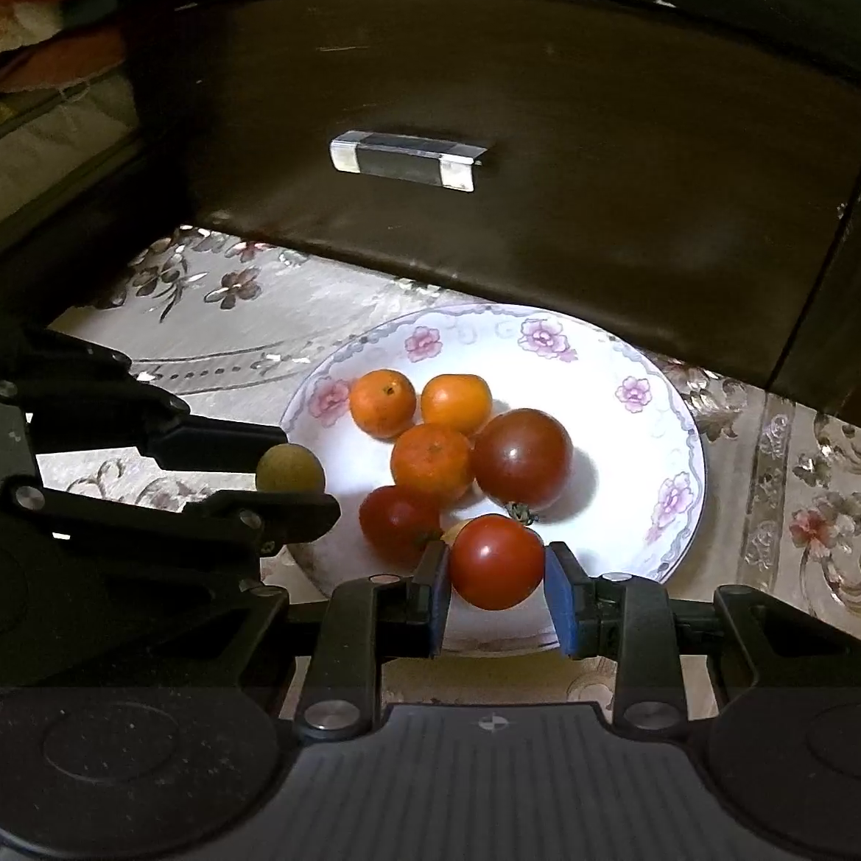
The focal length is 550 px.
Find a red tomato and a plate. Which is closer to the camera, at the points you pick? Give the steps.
Red tomato: pixel (497, 561), depth ≈ 13.3 cm
Plate: pixel (677, 434), depth ≈ 22.7 cm
Comparison: 13.3 < 22.7
Answer: red tomato
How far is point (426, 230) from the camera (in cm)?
31.0
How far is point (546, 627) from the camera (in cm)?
17.5
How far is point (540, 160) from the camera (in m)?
0.250
